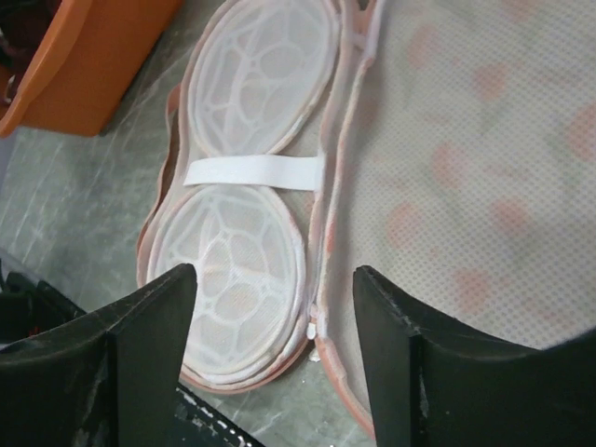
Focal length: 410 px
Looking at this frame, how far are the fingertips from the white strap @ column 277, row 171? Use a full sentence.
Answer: Right now, the white strap @ column 277, row 171 is 140 mm from the gripper tips.
